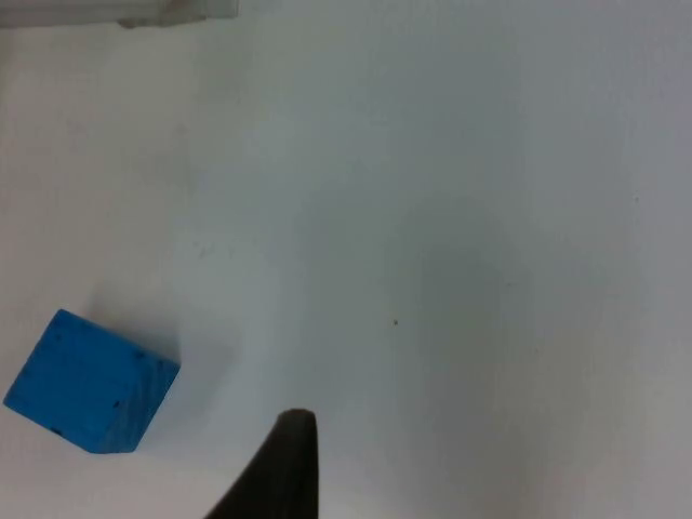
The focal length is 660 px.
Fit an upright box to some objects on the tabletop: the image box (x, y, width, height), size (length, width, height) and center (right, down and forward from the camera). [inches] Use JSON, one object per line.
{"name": "blue cube", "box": [4, 310, 175, 143], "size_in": [2.0, 1.9, 2.0], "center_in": [-4.7, 2.4, 12.6]}

